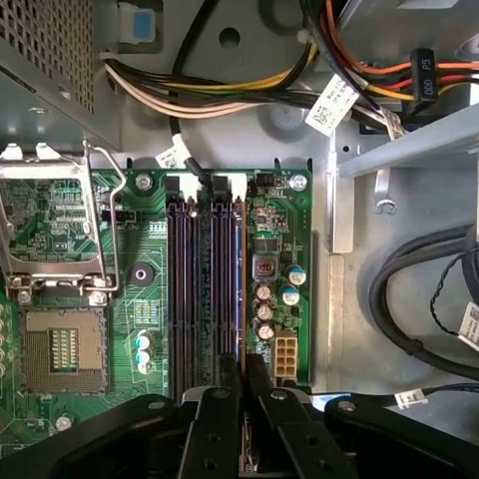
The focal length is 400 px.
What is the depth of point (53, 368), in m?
0.19
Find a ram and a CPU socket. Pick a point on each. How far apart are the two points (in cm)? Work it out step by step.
Ram: pixel (240, 280), depth ~ 17.4 cm
CPU socket: pixel (65, 349), depth ~ 18.8 cm
Gap in the image plane ~ 9.0 cm
Depth gap = 18.8 - 17.4 = 1.4 cm
Straight-line distance = sqrt(gap in the image plane**2 + depth gap**2) = sqrt(9.0**2 + 1.4**2) = 9.1 cm
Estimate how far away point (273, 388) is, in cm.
12.5
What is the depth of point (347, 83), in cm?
14.7
